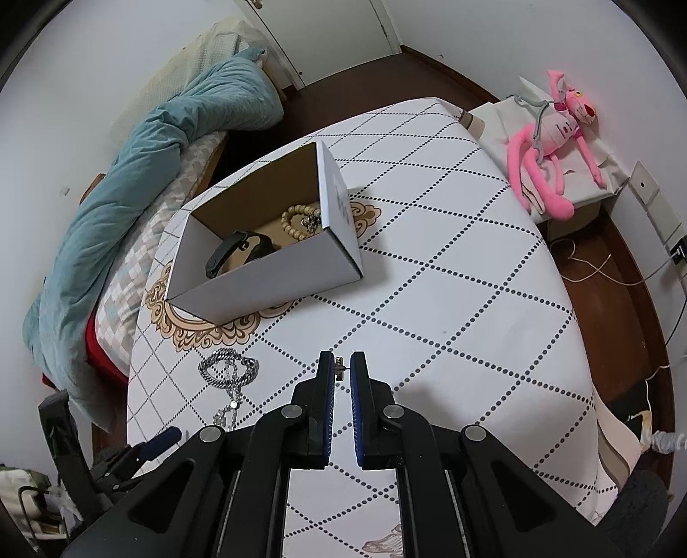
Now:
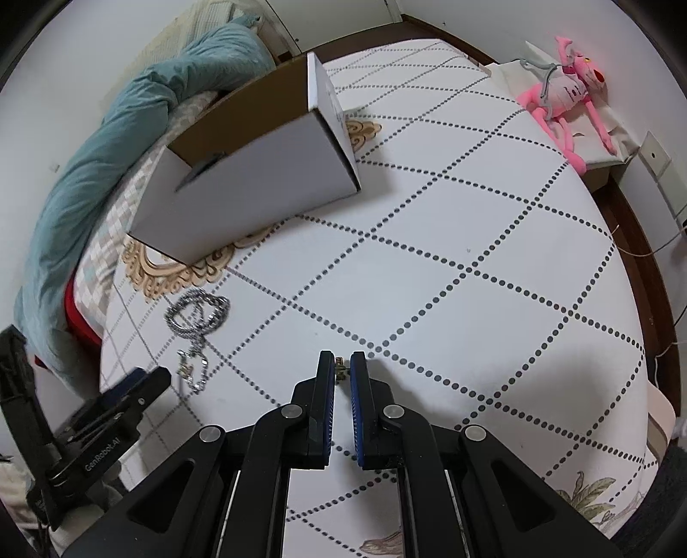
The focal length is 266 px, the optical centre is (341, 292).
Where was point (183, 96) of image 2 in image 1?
[193, 136]
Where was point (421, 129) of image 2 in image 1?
[414, 216]
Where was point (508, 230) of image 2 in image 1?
[477, 313]
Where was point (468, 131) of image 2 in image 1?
[454, 216]
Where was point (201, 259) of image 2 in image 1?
[229, 321]
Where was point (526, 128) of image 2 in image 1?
[505, 210]
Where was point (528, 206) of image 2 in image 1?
[497, 291]
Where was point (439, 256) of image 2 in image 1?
[422, 336]
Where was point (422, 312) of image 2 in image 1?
[407, 380]
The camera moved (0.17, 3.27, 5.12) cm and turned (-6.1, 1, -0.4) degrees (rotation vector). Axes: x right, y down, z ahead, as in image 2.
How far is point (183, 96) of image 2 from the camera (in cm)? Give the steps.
In image 1: (193, 136)
Lens distortion: too large to triangulate
Estimated depth ≈ 54.1 cm
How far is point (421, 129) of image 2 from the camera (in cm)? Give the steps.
In image 1: (414, 216)
Lens distortion: too large to triangulate
Estimated depth ≈ 17.1 cm
